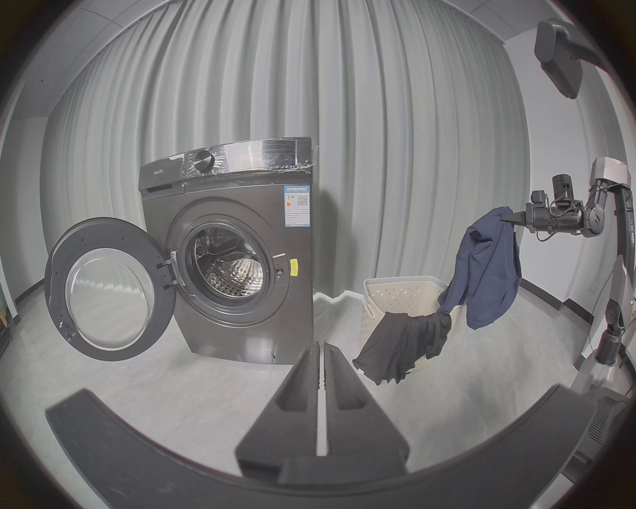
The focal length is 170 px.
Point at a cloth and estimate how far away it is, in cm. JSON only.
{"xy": [402, 338], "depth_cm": 46.0}
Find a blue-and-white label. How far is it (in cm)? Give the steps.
Location: (296, 195)
Opposite edges: (297, 185), (297, 226)
Size in the image = 226 - 185 = 41 px
Actual size: about 10.9 cm
Distance from the camera = focal length * actual size / size in the image = 170 * 10.9 / 41 = 45.2 cm
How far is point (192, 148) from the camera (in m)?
0.82
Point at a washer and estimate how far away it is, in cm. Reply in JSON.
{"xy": [222, 258], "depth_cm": 81.9}
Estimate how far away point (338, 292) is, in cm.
118.8
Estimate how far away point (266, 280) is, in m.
0.53
